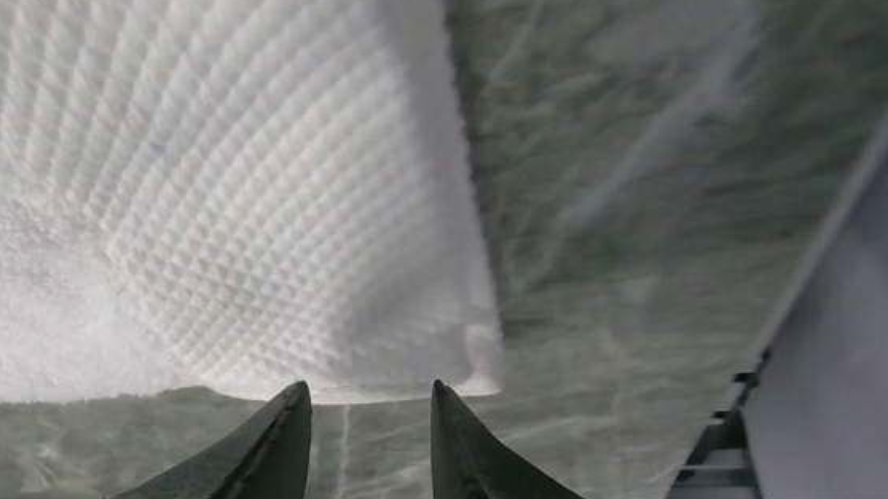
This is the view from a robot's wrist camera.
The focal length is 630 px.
Question: Is the white towel at pixel (166, 163) still farther away than 1.4in along the line the tool tip is pointing?
[A] Yes
[B] No
Answer: B

Question: Right or left: which way to slide the gripper toward the white towel at pixel (166, 163)?
[A] right
[B] left
Answer: B

